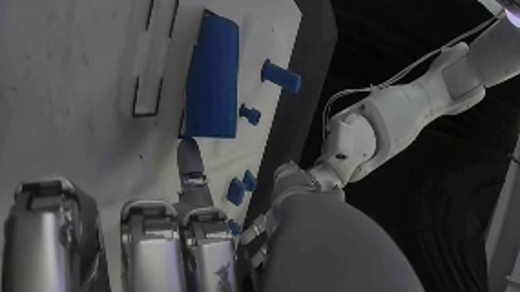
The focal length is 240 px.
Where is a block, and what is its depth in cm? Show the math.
Position in the image: (210, 73)
Endpoints: (189, 73), (238, 76)
Size in pixels = sqrt((238 - 189)^2 + (76 - 73)^2) = 49 px
Physical size ≈ 3.0 cm
Distance = focal length * physical size / size in pixels = 240 * 3.0 / 49 = 14.7 cm
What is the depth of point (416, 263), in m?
0.889
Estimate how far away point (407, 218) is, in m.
0.962
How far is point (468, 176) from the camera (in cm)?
100.6
